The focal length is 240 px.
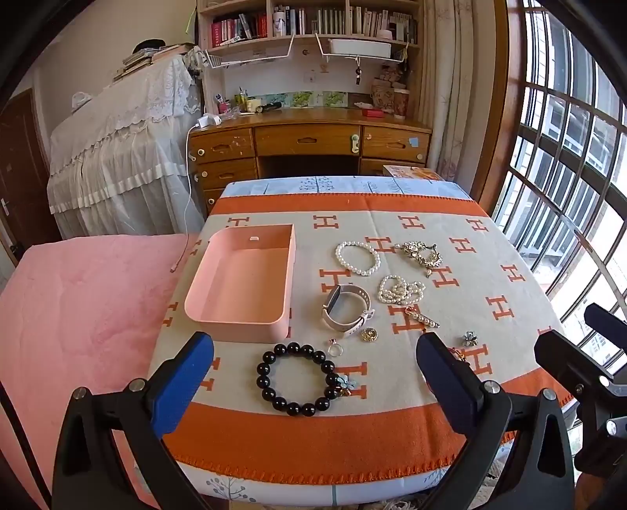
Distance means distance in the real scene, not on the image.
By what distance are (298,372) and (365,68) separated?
161.7 cm

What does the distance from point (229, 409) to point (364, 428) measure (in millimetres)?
145

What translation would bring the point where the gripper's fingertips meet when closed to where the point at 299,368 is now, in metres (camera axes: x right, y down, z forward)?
(-0.014, 0.081, 0.125)

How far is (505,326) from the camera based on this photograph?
0.267 meters

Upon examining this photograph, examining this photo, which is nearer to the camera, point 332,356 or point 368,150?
point 332,356

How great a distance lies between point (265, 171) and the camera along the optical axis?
1177 mm

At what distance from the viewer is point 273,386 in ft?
0.788

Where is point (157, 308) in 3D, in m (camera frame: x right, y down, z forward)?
(-0.358, 0.098, 0.468)

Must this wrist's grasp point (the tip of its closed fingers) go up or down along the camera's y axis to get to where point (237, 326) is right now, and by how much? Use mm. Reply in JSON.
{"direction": "down", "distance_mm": 31}

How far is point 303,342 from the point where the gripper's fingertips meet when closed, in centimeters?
16.0

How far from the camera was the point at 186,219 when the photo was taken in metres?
1.209

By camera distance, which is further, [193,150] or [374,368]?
[193,150]

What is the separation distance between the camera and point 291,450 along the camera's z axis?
18.8 cm

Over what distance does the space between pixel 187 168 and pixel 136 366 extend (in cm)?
107.0

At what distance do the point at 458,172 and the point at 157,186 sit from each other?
1544mm

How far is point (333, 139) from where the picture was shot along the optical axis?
0.988 meters

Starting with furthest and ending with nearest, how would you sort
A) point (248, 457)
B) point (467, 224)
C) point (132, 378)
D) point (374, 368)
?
point (467, 224) → point (132, 378) → point (374, 368) → point (248, 457)

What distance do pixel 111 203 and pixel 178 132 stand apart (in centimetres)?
61.5

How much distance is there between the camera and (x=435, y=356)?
8.9cm

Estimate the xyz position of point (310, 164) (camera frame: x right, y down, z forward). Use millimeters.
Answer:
(-8, -515, 1143)

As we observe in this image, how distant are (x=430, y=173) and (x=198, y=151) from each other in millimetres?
1101

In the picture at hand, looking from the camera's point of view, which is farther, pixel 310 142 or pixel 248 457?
pixel 310 142

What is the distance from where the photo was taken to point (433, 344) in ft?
0.313

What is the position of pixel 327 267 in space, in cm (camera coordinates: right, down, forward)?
(2.4, 0.2, 36.7)

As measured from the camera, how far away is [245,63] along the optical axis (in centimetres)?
92.8

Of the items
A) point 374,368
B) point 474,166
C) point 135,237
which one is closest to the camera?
point 374,368

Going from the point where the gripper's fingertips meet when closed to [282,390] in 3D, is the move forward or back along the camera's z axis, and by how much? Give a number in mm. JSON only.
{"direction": "forward", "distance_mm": 106}
